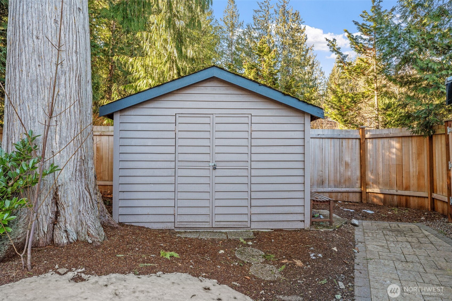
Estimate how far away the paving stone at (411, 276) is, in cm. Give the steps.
Edges: (396, 272), (423, 281)
True size ≈ 31.7 cm
Size in pixels = √((423 - 396)² + (281 - 272)²) = 28 px
Focal length ≈ 260 px
Depth = focal length · true size / size in pixels = 260 · 31.7 / 28 = 294.4 cm
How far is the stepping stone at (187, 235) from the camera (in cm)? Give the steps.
Edges: (176, 234), (199, 235)
True size ≈ 35.3 cm
Size in pixels = √((199 - 176)² + (235 - 234)²) = 23 px
Depth = focal length · true size / size in pixels = 260 · 35.3 / 23 = 399.0 cm
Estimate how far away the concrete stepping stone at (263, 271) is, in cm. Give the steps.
Edges: (250, 268), (281, 276)
True size ≈ 36.0 cm
Size in pixels = √((281 - 250)² + (276 - 268)²) = 32 px
Depth = focal length · true size / size in pixels = 260 · 36.0 / 32 = 292.5 cm
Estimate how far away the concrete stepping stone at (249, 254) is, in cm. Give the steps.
Edges: (235, 251), (264, 259)
True size ≈ 38.8 cm
Size in pixels = √((264 - 235)² + (259 - 251)²) = 30 px
Depth = focal length · true size / size in pixels = 260 · 38.8 / 30 = 336.3 cm
